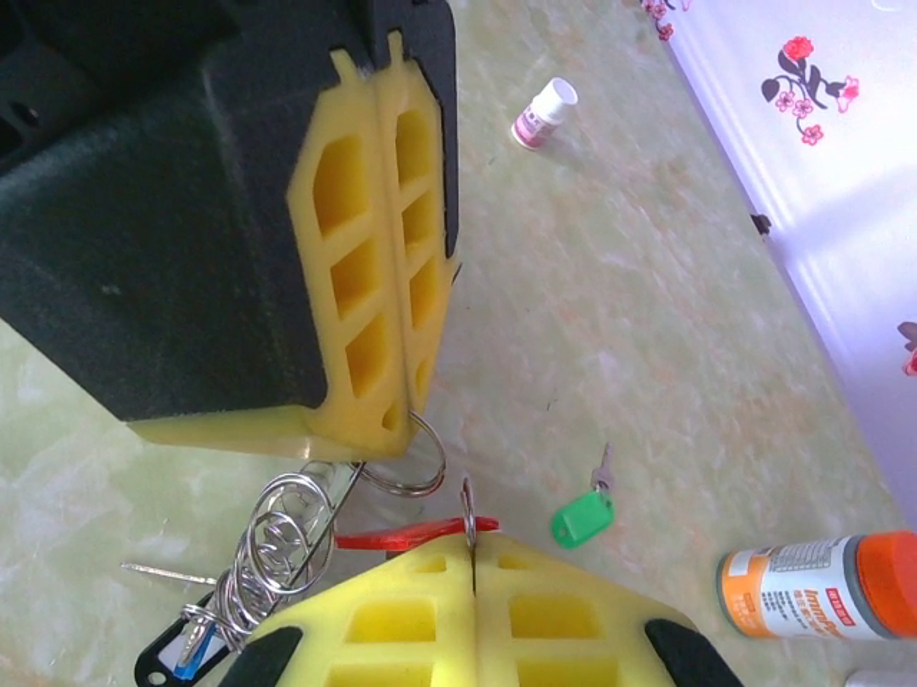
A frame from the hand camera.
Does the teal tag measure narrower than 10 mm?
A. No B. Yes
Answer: A
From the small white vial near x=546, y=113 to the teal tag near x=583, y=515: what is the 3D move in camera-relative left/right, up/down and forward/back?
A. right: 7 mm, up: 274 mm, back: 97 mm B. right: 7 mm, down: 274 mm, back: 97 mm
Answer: B
